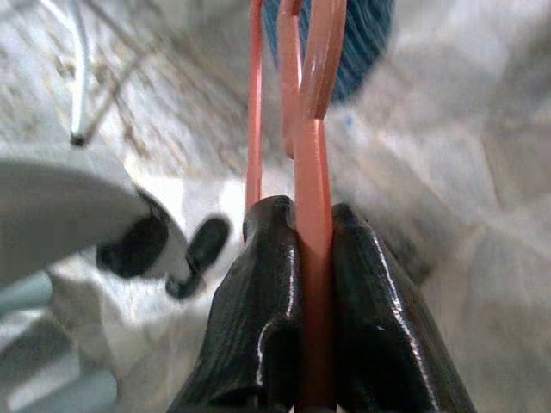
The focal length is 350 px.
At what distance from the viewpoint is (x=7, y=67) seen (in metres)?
0.895

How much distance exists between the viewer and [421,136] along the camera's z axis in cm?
74.4

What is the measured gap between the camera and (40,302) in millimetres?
745

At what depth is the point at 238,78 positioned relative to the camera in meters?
0.803

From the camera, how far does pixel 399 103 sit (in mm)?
763

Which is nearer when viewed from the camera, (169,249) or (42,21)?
(169,249)

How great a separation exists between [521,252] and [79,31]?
100.0 centimetres

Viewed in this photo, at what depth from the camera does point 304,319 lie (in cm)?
6.5

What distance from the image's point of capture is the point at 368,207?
2.377 feet

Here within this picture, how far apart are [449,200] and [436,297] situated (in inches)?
7.77

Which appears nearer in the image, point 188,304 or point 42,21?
point 188,304

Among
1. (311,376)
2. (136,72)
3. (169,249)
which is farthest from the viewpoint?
(136,72)

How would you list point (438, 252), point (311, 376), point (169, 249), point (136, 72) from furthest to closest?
point (136, 72)
point (438, 252)
point (169, 249)
point (311, 376)

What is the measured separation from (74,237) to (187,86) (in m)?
0.612

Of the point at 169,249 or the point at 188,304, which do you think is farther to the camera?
the point at 188,304

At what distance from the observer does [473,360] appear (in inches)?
25.99

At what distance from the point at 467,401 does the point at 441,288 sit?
711 mm

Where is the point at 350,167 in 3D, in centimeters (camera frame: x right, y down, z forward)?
(15.9, -7.6, 74.4)

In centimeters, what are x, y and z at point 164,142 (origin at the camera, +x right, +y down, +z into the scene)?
(-25.7, -13.9, 79.4)

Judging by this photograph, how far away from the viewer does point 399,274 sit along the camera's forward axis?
0.213ft

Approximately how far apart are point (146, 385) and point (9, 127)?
70.3 centimetres

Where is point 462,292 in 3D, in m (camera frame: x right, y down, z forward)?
(0.367, 0.175, 0.681)
